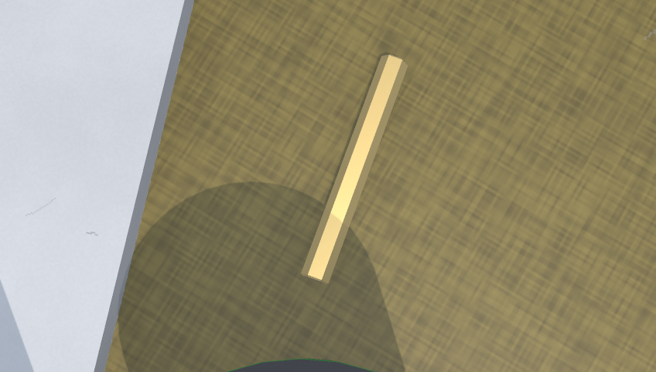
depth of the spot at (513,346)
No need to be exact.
27 cm
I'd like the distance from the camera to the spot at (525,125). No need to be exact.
28 cm
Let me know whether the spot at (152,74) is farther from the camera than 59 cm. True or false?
false
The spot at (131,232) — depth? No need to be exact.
27 cm
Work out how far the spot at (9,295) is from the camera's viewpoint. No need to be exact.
26 cm
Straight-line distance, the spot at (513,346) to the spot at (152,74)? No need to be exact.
12 cm
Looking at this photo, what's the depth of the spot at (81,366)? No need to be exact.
26 cm
